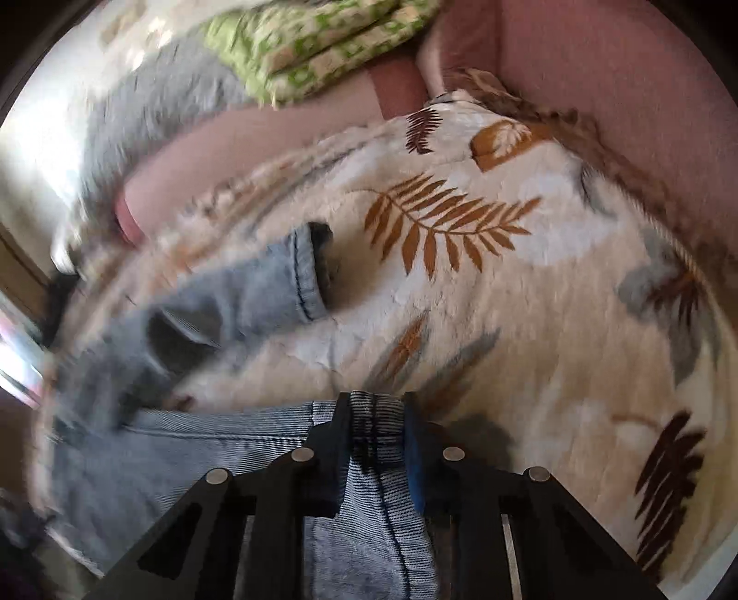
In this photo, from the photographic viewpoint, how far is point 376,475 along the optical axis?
114 mm

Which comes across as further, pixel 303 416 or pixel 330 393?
pixel 330 393

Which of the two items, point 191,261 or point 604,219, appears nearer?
point 604,219

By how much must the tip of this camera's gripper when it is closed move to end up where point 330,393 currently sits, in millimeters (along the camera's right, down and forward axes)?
(-27, 3, 33)

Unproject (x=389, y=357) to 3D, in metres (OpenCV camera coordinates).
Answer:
(0.009, 0.019, 0.166)

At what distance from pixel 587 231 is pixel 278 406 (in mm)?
262

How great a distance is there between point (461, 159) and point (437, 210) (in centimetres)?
10.4

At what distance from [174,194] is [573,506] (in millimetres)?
729

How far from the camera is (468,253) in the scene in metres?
0.196

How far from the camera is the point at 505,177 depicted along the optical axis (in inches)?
9.22

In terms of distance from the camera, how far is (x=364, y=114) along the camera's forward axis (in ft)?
1.387

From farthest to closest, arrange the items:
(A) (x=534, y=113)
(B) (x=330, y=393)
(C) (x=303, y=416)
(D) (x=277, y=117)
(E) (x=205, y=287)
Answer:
(D) (x=277, y=117) > (A) (x=534, y=113) > (E) (x=205, y=287) > (B) (x=330, y=393) > (C) (x=303, y=416)

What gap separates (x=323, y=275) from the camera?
0.623 feet

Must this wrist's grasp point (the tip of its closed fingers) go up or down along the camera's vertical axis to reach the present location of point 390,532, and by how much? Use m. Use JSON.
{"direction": "down", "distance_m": 0.056}

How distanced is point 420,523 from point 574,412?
97 millimetres

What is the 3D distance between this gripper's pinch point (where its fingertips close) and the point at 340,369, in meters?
0.048

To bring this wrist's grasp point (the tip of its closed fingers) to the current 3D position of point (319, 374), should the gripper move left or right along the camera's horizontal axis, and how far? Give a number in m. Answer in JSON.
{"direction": "left", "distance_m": 0.035}

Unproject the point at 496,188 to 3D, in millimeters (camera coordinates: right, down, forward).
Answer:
(115, -130, 229)

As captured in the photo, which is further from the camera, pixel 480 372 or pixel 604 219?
pixel 604 219

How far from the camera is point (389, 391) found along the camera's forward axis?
15.4 cm

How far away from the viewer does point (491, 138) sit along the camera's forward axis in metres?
0.280

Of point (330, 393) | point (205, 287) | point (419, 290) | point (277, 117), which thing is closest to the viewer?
point (330, 393)

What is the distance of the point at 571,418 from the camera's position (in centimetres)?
11.8

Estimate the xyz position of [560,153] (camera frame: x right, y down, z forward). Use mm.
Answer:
(215, -200, 231)

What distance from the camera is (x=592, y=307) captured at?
0.145 meters

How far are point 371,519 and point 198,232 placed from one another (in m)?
0.446
